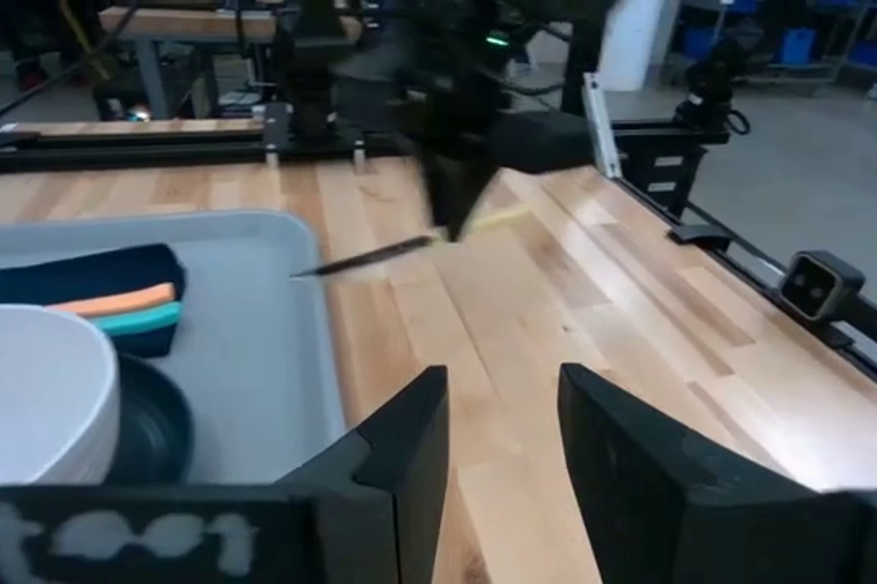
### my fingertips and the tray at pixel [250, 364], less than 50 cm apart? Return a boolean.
True

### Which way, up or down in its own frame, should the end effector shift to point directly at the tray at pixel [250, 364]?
Down

